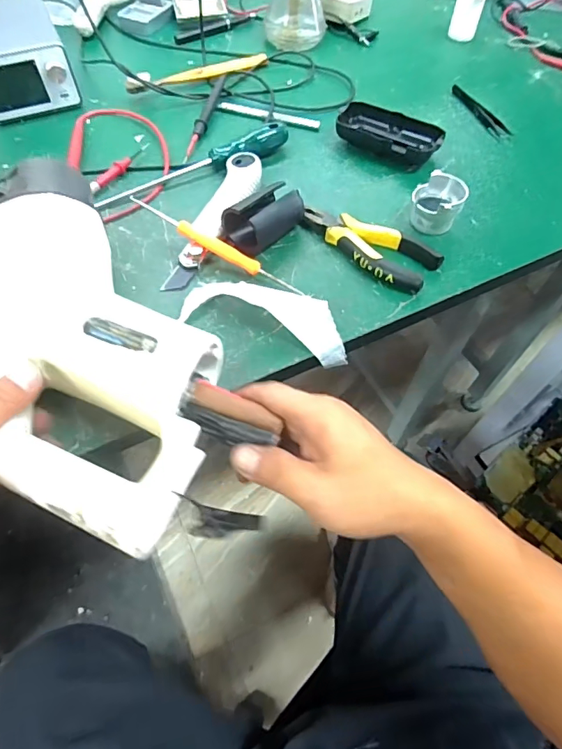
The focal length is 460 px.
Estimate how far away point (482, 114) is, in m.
0.528
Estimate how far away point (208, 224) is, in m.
0.406
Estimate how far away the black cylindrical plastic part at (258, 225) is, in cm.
40.2
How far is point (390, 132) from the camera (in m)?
0.473
